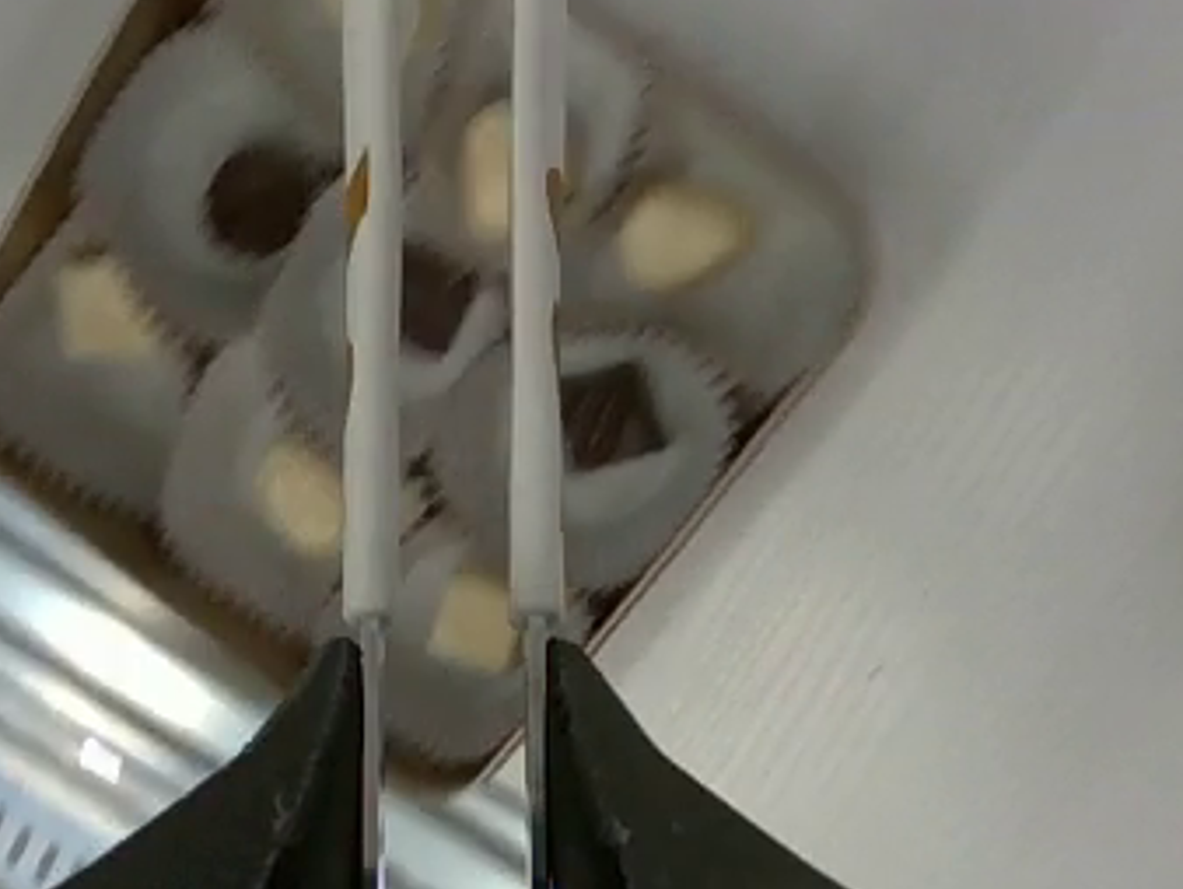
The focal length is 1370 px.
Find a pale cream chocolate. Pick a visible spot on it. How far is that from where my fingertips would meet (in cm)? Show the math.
Where the fingertips would meet: at (452, 671), depth ~ 14.9 cm
Pale cream chocolate: at (680, 232), depth ~ 34.2 cm
Forward = object depth - fingertip depth = 34.2 - 14.9 = 19.3 cm
Right of the fingertips ~ 5.5 cm
Down from the fingertips ~ -8.2 cm
Distance = sqrt(forward**2 + right**2 + down**2) = sqrt(19.3**2 + 5.5**2 + (-8.2)**2) = 21.7 cm
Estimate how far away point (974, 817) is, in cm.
38.0
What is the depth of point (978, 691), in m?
0.371
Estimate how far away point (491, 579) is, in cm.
37.9
